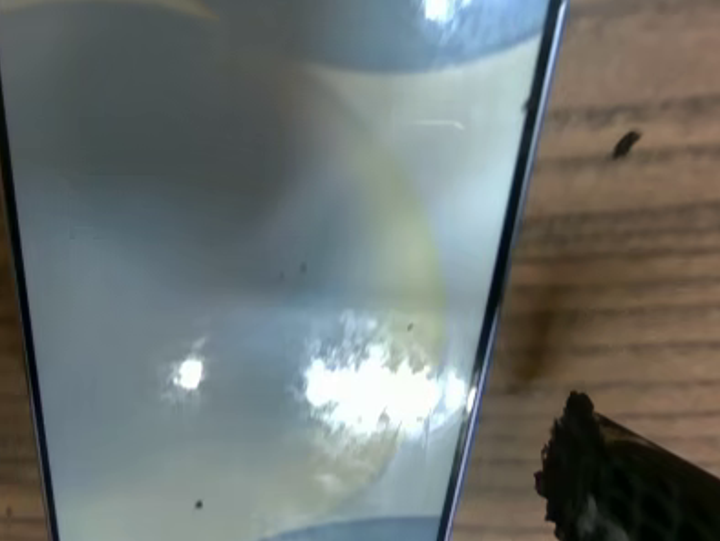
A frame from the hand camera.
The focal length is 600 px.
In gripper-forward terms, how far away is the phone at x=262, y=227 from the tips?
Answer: 0.006 m.
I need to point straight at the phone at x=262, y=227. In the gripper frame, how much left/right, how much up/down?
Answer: Left by 0.002 m and up by 0.034 m.
